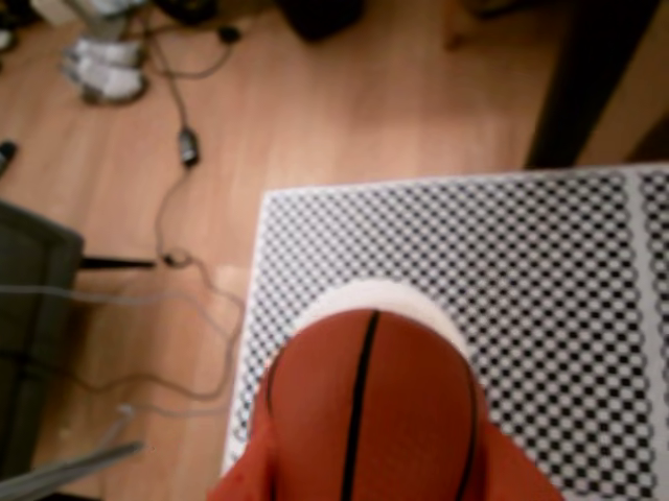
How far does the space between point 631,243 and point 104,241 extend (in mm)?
1170

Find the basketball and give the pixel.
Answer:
(366, 408)

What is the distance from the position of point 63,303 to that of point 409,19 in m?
1.006

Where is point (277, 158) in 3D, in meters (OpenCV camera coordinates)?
(-0.138, -0.248, 0.909)

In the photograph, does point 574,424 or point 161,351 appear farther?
point 161,351

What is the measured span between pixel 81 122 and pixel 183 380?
94.0 cm

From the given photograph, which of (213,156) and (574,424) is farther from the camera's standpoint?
(213,156)

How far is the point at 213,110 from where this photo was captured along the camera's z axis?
101.3 cm

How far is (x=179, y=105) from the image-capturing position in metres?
1.062

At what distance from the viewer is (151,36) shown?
3.884ft

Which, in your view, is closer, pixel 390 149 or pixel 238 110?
pixel 390 149

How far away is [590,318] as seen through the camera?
22.8 cm

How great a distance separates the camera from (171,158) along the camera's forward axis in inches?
40.51

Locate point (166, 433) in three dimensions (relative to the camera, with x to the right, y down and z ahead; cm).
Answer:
(-38.1, 40.7, 83.6)

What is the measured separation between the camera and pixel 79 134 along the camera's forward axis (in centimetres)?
118.5

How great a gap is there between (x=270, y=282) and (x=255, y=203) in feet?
2.095

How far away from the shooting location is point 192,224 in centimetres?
95.6

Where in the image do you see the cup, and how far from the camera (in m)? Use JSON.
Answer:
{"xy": [381, 295], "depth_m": 0.177}

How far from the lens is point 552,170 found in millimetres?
258
